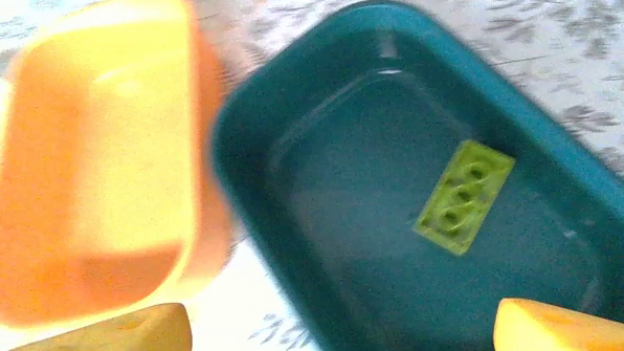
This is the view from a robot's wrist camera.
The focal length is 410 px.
end effector to the dark teal plastic tray at 338,139 axial: 8.3 in.
fingertip-to-shallow orange plastic tray at 115,223 lateral offset: 7.0 in to the left.
forward distance from the jaw tips along the approach axis to the shallow orange plastic tray at 115,223: 8.2 in.
